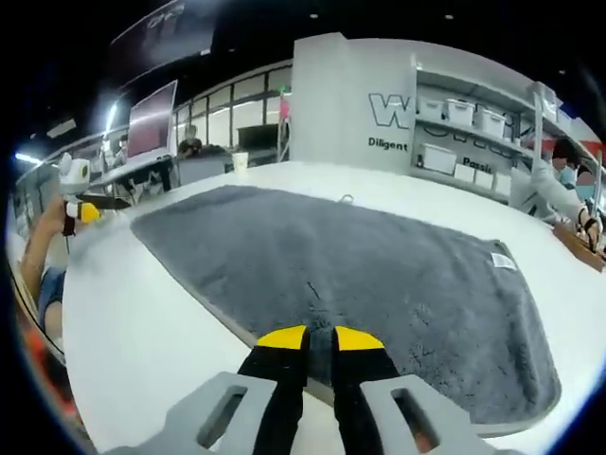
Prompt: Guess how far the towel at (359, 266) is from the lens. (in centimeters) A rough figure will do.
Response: 22

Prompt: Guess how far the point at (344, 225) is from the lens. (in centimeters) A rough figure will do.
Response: 31

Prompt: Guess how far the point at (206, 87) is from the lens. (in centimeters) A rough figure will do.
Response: 352

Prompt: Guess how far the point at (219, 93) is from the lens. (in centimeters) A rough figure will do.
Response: 368

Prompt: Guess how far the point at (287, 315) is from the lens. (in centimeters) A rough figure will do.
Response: 16

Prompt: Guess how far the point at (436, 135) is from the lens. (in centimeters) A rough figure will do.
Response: 193

